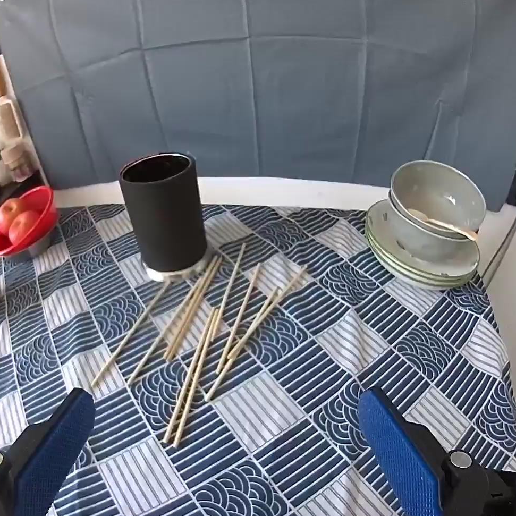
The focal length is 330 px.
| the black cylindrical holder_width (centimeters) | 10.0 |
| Euclidean distance the blue patterned cloth seen at column 275, row 498 to the spoon seen at column 469, row 234 (centimeters) | 37.4 |
